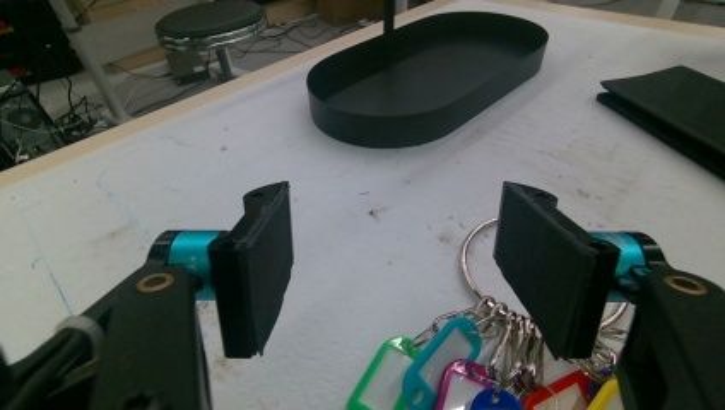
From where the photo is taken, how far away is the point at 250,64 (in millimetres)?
2132

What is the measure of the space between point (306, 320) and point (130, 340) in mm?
145

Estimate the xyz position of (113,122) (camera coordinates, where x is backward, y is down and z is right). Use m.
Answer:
(-1.576, -0.356, -1.066)

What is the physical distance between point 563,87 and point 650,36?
0.652ft

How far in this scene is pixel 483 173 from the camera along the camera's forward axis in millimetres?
276

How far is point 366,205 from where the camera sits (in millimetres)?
257

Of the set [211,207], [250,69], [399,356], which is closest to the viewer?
[399,356]

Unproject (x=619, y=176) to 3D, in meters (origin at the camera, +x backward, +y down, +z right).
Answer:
(-0.264, -0.020, 0.184)

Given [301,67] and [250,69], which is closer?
[301,67]

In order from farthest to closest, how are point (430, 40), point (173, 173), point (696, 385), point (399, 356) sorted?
point (430, 40) → point (173, 173) → point (399, 356) → point (696, 385)

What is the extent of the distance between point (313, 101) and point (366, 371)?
22.6 centimetres

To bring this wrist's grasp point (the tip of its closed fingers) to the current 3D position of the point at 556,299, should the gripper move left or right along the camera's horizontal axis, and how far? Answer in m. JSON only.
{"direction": "right", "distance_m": 0.034}

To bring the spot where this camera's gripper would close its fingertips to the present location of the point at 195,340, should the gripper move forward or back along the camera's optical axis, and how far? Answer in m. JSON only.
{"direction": "back", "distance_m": 0.057}

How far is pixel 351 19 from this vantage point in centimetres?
257.1

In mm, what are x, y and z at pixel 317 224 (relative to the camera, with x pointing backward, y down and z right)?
(-247, 13, -30)

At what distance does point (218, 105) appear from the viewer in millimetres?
385

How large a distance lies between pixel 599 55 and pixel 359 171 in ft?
1.117

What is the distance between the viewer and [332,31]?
246.9 centimetres

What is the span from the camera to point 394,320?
19.2 cm

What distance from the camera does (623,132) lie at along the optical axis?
0.306 meters

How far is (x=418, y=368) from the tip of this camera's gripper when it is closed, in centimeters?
7.8

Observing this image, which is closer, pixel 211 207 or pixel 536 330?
pixel 536 330

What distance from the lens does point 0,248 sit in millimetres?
249

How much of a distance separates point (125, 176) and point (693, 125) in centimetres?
45.0

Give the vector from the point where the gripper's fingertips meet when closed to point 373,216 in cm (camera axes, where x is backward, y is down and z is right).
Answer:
(-13.6, 0.0, -0.2)

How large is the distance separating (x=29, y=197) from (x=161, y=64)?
7.056 ft

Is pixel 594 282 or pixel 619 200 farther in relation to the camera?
pixel 619 200
